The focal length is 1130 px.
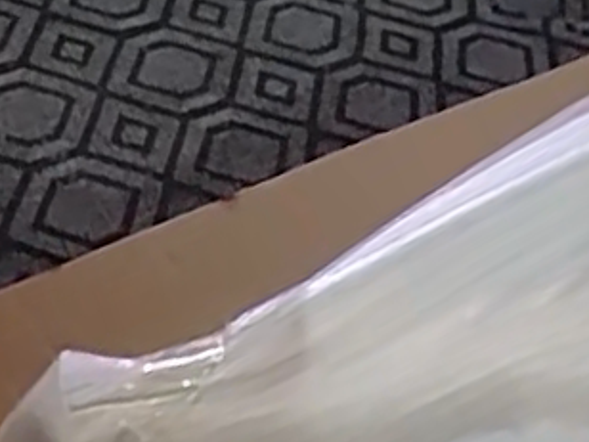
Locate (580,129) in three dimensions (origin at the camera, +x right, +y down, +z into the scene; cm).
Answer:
(17.1, -5.6, 69.6)

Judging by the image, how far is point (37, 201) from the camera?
1.020 m

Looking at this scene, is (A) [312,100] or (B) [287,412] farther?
(A) [312,100]

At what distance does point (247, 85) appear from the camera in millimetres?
1158

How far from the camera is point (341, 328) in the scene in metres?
0.588

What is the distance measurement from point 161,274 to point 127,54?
403 millimetres

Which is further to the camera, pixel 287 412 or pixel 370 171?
pixel 370 171

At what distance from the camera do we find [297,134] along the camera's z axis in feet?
3.729

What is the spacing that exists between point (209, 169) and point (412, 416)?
51.1 cm

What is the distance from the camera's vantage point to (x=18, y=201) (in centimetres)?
102.0

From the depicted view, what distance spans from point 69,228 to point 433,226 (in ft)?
1.555

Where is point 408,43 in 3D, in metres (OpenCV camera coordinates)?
(0.125, -0.196, 1.247)

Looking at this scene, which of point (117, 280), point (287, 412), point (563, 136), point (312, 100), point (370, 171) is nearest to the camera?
point (287, 412)

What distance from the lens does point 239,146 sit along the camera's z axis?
1109 millimetres

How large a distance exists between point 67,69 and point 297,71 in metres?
0.242

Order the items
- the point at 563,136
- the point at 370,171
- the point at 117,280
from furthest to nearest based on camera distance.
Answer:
the point at 370,171, the point at 117,280, the point at 563,136

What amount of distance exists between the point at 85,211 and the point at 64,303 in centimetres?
22.4

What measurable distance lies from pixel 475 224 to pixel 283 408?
145mm

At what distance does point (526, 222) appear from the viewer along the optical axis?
0.636 m

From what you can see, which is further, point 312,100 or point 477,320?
point 312,100

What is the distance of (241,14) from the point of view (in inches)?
48.78

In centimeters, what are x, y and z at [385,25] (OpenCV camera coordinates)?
(10.1, -21.8, 126.0)

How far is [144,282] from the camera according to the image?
830 millimetres
